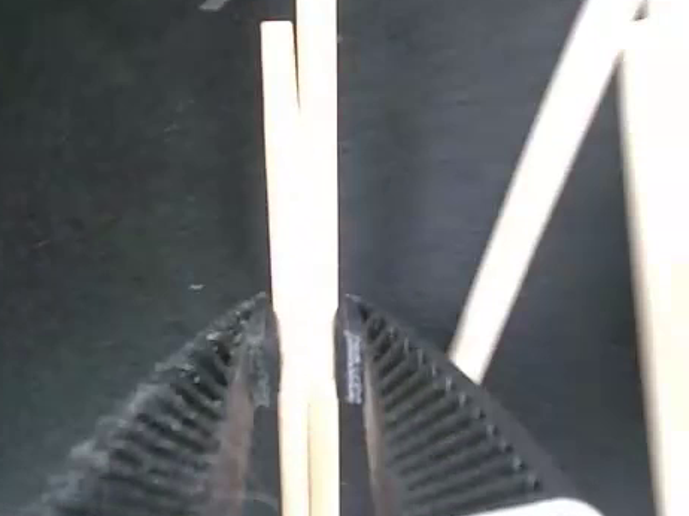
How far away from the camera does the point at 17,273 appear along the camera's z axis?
0.15 metres

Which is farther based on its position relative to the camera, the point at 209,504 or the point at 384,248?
the point at 384,248

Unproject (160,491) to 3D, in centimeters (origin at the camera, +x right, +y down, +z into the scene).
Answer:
(-2.3, 2.9, 8.6)

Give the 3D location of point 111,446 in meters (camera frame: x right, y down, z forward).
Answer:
(-0.031, 0.025, 0.091)

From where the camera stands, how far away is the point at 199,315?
15.4 cm

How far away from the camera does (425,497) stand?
86 millimetres

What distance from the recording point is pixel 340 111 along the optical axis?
0.14m

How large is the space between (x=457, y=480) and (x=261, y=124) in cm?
8.6

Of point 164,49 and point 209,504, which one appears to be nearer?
point 209,504

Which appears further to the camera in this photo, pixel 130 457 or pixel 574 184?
pixel 574 184

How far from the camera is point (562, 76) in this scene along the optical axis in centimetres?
14.7

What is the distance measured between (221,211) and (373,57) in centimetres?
4.7

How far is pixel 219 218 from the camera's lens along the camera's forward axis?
0.488 feet

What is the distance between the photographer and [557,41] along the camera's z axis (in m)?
0.14

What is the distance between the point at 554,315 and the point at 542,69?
5.8cm

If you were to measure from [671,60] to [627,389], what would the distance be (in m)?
0.08

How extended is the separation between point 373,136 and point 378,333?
0.05 metres

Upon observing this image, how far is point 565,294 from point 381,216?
0.160ft

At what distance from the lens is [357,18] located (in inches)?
5.49

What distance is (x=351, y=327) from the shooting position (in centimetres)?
11.9

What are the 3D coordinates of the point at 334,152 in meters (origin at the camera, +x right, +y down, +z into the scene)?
(-0.002, -0.023, 0.147)
